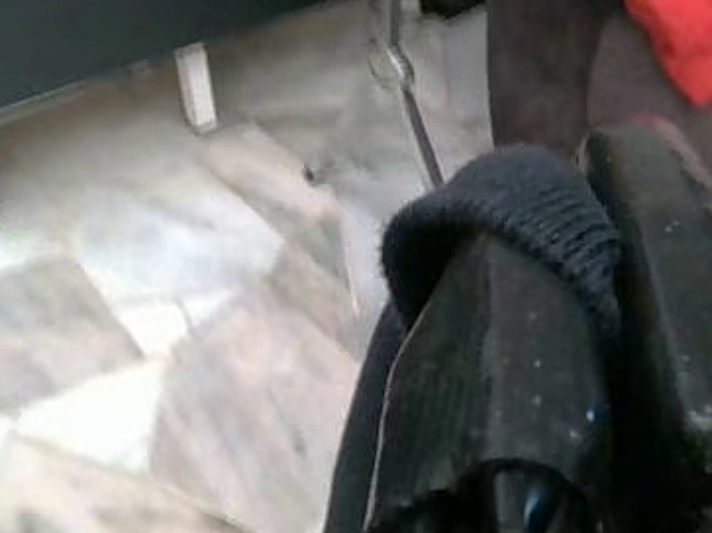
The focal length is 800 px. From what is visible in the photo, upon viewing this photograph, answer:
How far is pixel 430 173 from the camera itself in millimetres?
1026

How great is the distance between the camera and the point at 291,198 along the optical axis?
4.296 feet

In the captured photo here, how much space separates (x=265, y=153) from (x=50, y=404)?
0.551 metres

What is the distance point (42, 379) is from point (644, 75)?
0.832 m

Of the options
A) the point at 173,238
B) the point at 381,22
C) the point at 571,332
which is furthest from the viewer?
the point at 173,238

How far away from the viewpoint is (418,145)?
1010mm

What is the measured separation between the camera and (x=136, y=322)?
113.1 centimetres

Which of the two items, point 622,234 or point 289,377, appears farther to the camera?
point 289,377

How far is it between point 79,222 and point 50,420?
1.187ft

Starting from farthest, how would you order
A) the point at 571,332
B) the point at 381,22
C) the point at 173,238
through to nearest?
1. the point at 173,238
2. the point at 381,22
3. the point at 571,332

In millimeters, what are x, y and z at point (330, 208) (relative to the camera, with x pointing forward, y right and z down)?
(1291, -38, -94)

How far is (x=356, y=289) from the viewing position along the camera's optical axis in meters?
1.164

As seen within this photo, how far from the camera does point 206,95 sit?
4.653ft

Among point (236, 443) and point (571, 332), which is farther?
point (236, 443)

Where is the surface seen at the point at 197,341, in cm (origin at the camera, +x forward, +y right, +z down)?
(110.3, -20.7, 9.9)

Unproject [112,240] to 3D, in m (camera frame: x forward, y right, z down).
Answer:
(1.251, -0.359, -0.042)

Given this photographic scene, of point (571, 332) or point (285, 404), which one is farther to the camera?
point (285, 404)

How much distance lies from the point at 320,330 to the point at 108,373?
27.1 centimetres

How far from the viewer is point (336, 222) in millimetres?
1268

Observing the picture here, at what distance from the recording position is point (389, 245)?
0.262ft

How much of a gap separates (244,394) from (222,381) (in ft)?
0.120

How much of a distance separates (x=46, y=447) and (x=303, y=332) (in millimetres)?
332

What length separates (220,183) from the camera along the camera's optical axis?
134.1 cm
